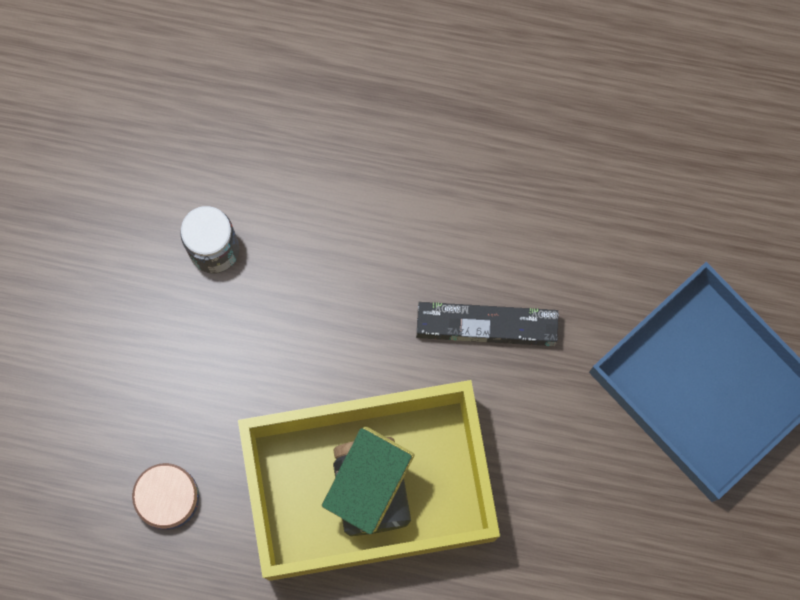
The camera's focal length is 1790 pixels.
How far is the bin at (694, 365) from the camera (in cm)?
236.4
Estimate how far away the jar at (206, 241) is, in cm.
230.6
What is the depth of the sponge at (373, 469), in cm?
228.2
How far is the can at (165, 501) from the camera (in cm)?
233.2
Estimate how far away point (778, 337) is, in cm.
234.9
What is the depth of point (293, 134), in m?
2.45
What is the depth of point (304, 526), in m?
2.35
